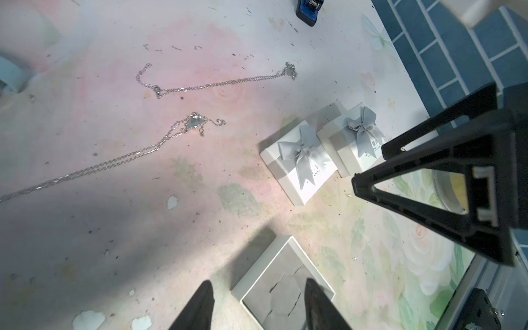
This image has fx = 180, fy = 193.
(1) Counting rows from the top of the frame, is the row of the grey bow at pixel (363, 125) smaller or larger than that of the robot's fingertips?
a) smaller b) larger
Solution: a
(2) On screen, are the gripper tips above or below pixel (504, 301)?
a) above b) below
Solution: a
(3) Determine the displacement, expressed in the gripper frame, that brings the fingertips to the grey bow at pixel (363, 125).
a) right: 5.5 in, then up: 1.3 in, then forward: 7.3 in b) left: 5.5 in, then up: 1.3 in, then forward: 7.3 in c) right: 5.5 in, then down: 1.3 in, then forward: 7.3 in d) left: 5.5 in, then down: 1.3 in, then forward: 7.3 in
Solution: a
